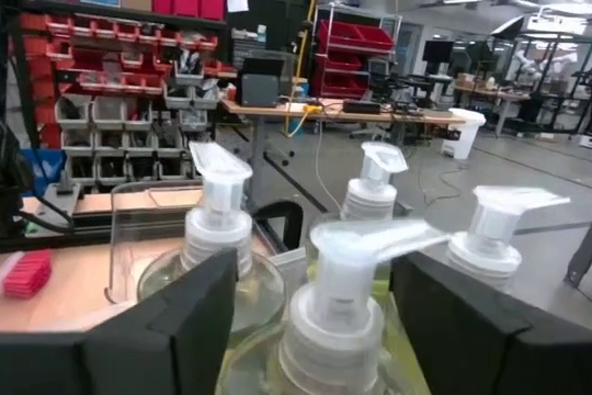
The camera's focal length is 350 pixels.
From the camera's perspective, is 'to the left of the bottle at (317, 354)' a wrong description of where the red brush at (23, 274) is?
no

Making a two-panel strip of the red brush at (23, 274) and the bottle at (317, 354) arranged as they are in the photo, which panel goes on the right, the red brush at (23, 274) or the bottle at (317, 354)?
the bottle

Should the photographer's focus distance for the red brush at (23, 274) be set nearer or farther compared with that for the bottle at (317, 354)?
farther

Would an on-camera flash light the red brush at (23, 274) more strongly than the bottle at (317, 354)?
no

